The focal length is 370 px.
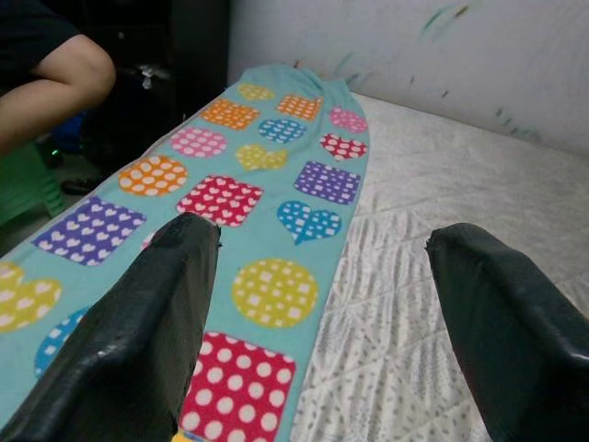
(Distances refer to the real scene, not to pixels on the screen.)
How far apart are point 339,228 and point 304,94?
620mm

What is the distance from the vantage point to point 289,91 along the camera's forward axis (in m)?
1.197

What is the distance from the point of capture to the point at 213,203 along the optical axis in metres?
0.740

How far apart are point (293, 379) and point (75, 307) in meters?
0.318

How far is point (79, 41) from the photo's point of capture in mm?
892

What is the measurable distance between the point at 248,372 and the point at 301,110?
0.815m

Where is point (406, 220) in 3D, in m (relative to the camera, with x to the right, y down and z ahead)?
(0.241, 0.007, 0.797)

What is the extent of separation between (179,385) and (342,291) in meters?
0.562

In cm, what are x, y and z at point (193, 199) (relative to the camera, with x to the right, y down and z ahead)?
(-19.5, -3.5, 73.9)

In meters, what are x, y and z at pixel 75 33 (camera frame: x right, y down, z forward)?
(-0.518, -0.437, 0.893)

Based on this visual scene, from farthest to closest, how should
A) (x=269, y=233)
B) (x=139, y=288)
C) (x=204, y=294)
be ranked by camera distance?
(x=269, y=233)
(x=204, y=294)
(x=139, y=288)

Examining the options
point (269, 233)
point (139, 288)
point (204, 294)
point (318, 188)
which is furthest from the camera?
point (318, 188)

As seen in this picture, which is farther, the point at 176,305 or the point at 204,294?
the point at 204,294

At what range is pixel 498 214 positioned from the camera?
875 mm

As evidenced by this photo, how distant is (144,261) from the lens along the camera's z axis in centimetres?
7.1

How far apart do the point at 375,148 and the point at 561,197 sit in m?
0.506

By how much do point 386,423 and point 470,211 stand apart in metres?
0.567

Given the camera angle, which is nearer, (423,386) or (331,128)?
(423,386)

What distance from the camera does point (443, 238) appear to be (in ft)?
0.314

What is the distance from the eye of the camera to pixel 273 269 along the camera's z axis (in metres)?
0.630

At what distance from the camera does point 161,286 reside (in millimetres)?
65

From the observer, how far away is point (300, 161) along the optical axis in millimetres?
909

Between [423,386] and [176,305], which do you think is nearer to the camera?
[176,305]
